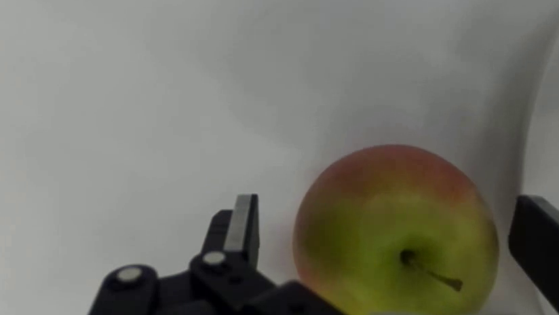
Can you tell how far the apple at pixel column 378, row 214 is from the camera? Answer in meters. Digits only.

0.153

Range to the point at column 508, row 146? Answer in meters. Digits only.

0.209

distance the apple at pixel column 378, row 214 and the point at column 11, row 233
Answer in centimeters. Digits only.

15.5

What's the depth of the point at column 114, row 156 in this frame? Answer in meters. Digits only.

0.209

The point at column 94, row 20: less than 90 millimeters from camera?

no

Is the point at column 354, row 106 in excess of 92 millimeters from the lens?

yes

